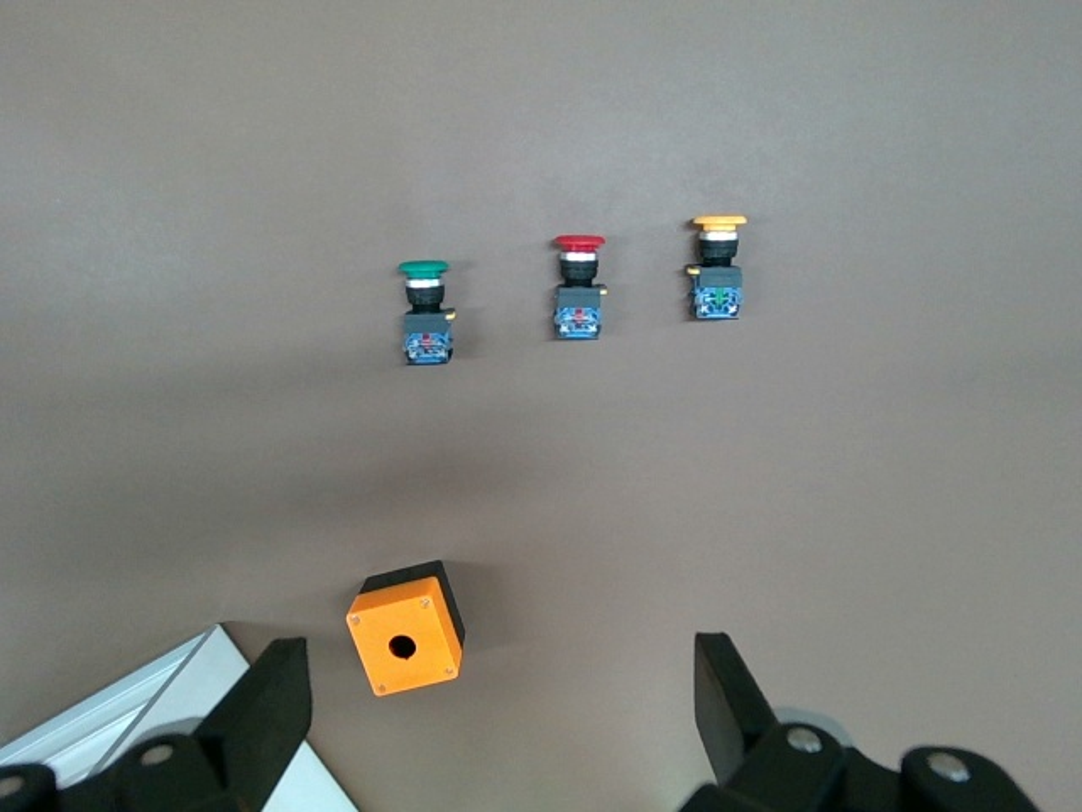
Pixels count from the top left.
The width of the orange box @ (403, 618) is 3.4 in.
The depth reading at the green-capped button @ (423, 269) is 19.2 in.
